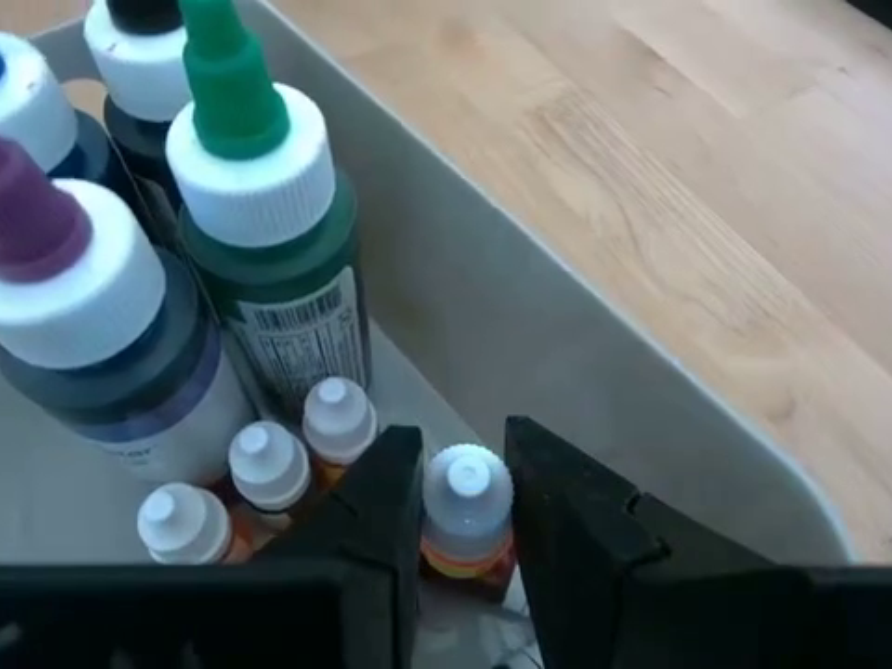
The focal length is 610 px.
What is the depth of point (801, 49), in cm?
27.4
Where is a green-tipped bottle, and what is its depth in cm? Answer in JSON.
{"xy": [266, 223], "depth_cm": 10.3}
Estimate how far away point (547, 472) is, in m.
0.08
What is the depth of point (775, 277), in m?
0.21
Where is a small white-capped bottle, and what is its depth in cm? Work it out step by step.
Location: (184, 521)
Edge pixels: (138, 524), (233, 524)
Size in pixels = 233 - 138 = 95 px
Real size: about 1.9 cm
Depth = focal length * real size / size in pixels = 610 * 1.9 / 95 = 12.2 cm
